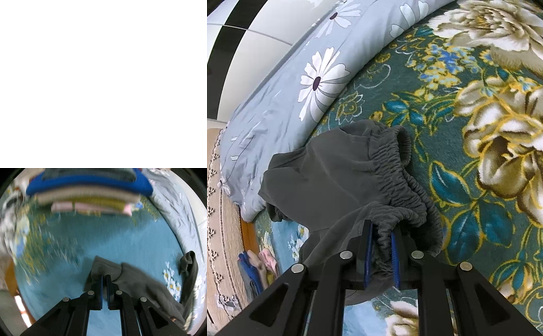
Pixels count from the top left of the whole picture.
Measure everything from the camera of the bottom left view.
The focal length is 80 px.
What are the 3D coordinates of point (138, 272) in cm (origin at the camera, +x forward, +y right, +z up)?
(19.5, 9.5, -4.0)

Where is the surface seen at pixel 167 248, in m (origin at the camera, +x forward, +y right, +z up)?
(0.264, 0.282, 0.038)

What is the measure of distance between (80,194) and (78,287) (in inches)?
9.30

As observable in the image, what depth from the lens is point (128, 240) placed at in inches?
8.98

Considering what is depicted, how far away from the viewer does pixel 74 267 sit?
181 millimetres

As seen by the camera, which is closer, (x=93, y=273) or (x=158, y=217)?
(x=93, y=273)

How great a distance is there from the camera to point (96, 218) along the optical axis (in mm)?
229

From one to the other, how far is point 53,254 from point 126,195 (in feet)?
0.807

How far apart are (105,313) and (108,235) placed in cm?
21.1

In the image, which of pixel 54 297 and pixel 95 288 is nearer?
pixel 95 288

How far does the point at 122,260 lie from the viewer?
0.208 metres

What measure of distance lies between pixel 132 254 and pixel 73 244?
16.4cm

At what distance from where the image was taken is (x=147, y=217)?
287 mm

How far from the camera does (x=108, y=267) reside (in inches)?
6.80

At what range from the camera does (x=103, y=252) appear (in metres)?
0.204

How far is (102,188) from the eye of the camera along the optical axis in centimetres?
13.9

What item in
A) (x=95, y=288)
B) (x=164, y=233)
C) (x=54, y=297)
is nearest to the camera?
(x=95, y=288)

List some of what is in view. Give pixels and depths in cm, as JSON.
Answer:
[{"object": "ribbed ankle cuff", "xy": [106, 268], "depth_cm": 17.1}]
